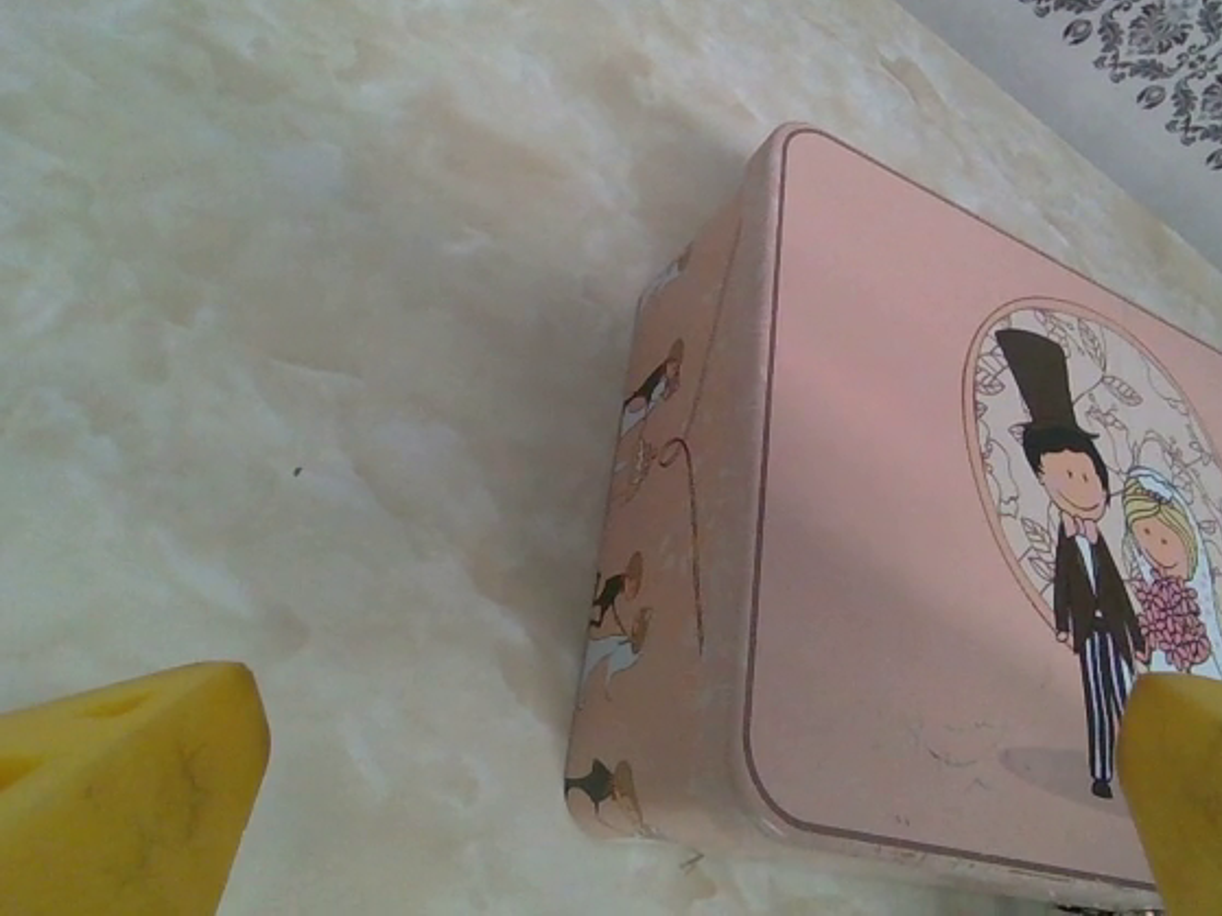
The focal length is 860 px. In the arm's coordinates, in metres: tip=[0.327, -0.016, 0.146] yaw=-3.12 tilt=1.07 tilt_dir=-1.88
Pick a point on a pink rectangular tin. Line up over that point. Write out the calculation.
Pink rectangular tin: pixel (934, 490)
Spot straight below the gripper: (384, 803)
Gap right in the image ≈ 0.093 m
Gap up in the image ≈ 0.064 m
Image right, in the arm's axes = (cos(yaw), sin(yaw)) = (cos(-3.12), sin(-3.12)) = (-1.000, -0.022)
Image up, in the arm's axes = (-sin(yaw), cos(yaw)) = (0.022, -1.000)
Move = gap right × image right + gap up × image up = 0.093 × (-1.000, -0.022) + 0.064 × (0.022, -1.000) = (-0.092, -0.066) m
New position = tip + move = (0.327, -0.016) + (-0.092, -0.066) = (0.235, -0.082) m
Distance to move = √((-0.092)² + (-0.066)²) = 0.113 m
Already lined up (within 0.02 m)? 0.113 ≥ 0.02, so no
